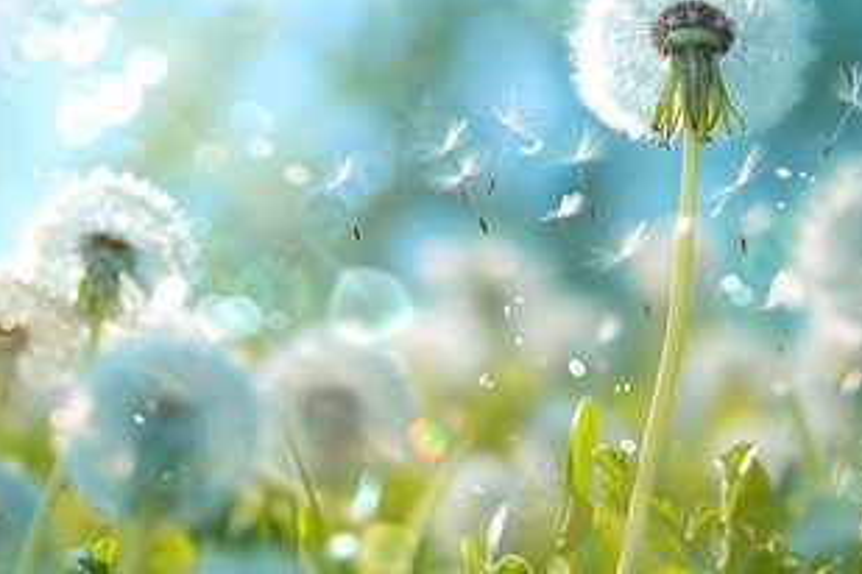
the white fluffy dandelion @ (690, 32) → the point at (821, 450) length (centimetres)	8.4
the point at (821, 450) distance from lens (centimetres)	42.9
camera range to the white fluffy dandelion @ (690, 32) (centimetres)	40.4
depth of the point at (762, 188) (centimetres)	42.8
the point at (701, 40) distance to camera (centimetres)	40.5
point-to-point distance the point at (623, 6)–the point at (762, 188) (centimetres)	4.2
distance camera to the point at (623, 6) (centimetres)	42.1
